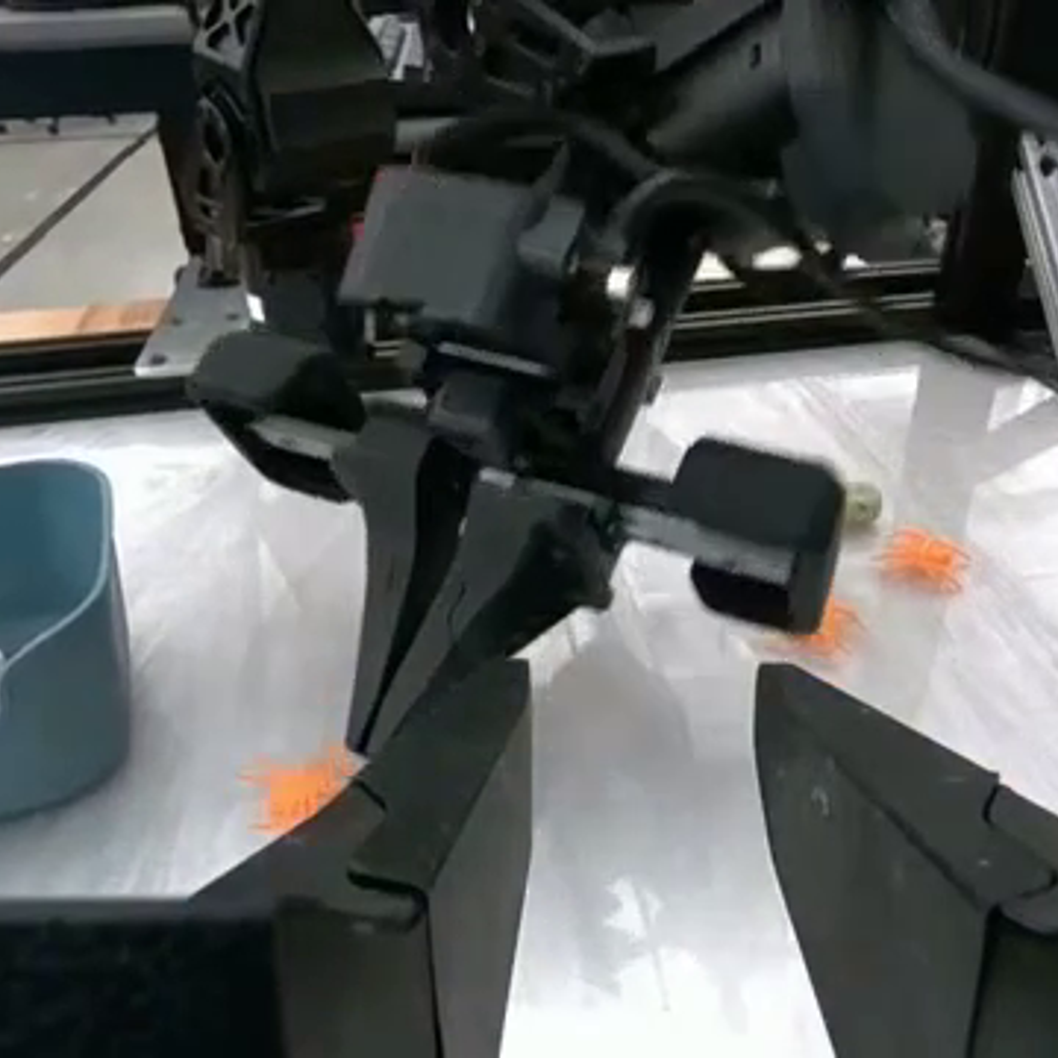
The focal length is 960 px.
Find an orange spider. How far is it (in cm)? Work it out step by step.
Location: (921, 559)
Edges: (889, 547), (962, 570)
Size in the image = √((962 − 889)² + (570 − 547)²) = 77 px
True size ≈ 2.6 cm
Depth = focal length × true size / size in the image = 960 × 2.6 / 77 = 32.4 cm
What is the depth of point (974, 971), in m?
0.06
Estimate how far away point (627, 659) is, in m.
0.30
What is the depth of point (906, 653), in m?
0.30
